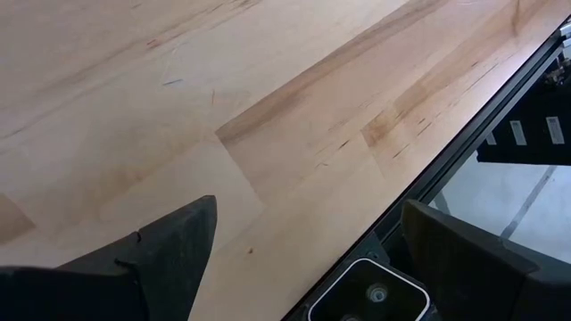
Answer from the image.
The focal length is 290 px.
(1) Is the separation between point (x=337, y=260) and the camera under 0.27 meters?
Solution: Yes
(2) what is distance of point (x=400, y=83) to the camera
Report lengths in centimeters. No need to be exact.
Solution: Depth: 17 centimeters.
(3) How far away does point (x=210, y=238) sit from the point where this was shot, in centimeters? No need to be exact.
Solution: 10 centimeters.
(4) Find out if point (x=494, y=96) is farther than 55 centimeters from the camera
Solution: No
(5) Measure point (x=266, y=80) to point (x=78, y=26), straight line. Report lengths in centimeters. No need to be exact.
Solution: My estimate is 7 centimeters.
